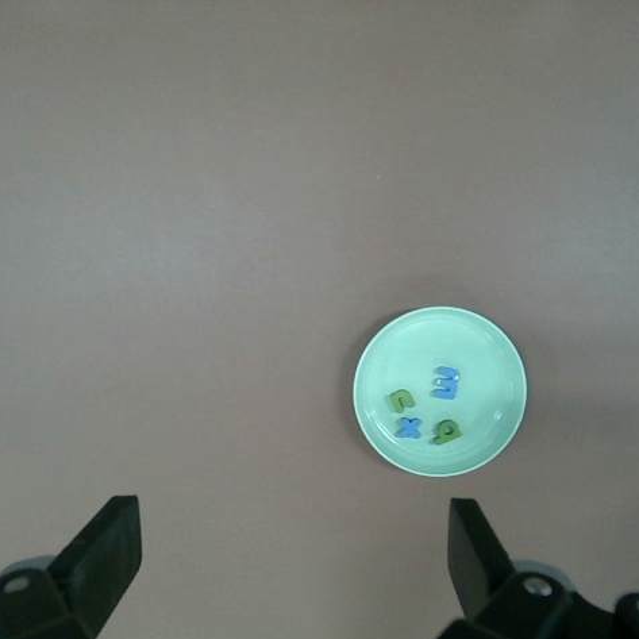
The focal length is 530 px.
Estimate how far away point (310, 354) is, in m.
0.63
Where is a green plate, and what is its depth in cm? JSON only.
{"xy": [485, 346], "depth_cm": 61.8}
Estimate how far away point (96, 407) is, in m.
0.64
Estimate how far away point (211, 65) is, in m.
0.60
